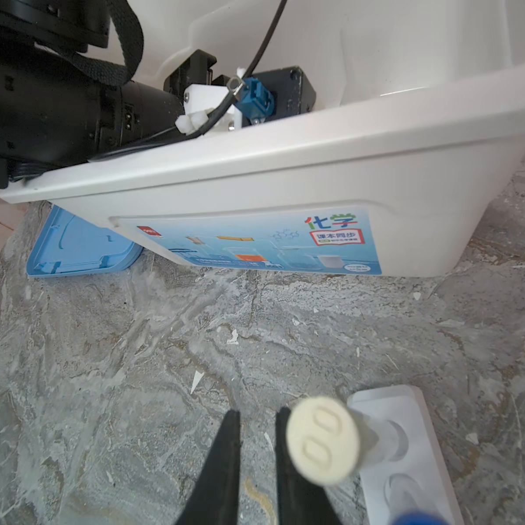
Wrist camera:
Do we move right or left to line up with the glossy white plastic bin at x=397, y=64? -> right
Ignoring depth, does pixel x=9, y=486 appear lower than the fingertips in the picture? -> Yes.
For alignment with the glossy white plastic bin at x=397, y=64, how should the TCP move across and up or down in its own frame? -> It's 0.136 m right and 0.115 m up.
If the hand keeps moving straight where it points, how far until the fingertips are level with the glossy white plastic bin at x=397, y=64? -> 0.255 m from the fingertips.
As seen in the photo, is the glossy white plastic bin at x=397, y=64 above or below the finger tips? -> In the photo, the glossy white plastic bin at x=397, y=64 is above the finger tips.
